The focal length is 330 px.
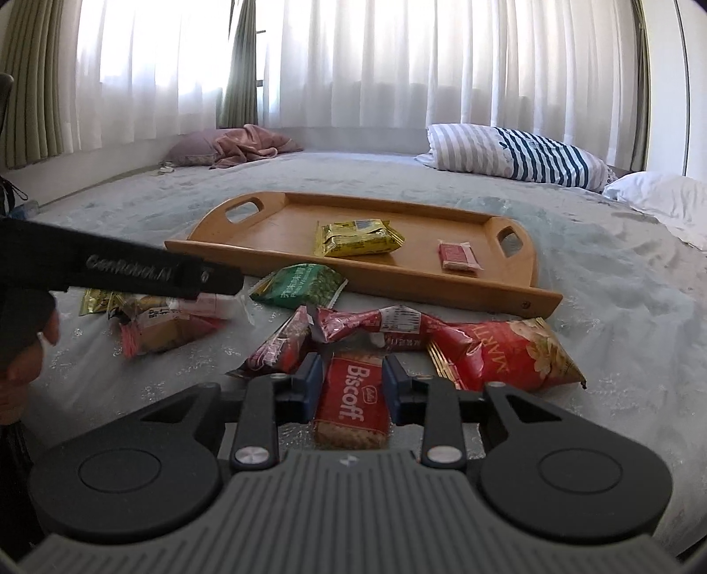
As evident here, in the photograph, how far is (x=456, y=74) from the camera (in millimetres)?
1382

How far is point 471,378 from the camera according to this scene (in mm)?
151

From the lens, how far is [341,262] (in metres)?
0.260

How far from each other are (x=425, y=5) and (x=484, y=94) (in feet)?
1.917

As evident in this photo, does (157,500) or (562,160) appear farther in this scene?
(562,160)

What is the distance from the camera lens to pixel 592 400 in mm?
145

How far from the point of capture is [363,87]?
1.532m

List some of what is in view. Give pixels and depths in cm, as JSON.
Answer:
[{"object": "Biscoff packet", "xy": [353, 397], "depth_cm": 12.3}, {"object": "softly sheened cloth bedspread", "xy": [619, 282], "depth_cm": 28.9}]

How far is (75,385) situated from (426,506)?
21.2 cm

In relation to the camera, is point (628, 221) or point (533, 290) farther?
point (628, 221)

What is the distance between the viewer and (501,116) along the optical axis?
4.613 ft

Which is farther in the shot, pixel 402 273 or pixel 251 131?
pixel 251 131

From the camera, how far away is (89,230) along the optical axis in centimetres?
41.3

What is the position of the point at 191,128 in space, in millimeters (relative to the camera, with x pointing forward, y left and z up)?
(1315, 756, 732)

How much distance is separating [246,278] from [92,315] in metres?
0.145

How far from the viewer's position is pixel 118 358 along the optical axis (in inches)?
6.77

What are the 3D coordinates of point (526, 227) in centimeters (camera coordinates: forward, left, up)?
(39.3, -23.6, 7.3)

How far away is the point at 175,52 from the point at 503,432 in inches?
65.32
